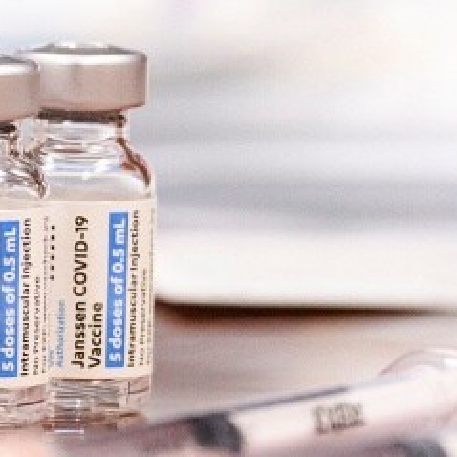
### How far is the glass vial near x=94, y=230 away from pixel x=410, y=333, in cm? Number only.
7.3

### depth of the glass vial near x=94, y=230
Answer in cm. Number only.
40.2

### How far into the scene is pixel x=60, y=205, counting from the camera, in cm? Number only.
39.9

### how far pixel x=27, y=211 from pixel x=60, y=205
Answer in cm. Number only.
1.2

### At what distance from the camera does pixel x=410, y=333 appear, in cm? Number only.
46.6

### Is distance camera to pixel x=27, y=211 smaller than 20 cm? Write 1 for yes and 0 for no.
0

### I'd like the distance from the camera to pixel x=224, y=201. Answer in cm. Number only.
53.4

